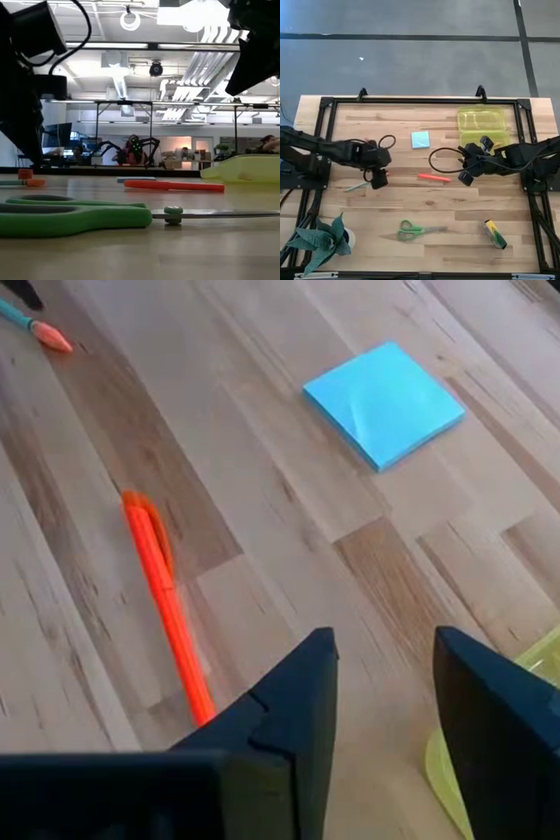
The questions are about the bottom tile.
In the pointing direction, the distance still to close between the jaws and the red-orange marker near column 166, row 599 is 13.7 centimetres.
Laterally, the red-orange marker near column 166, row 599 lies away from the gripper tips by 10.2 centimetres left.
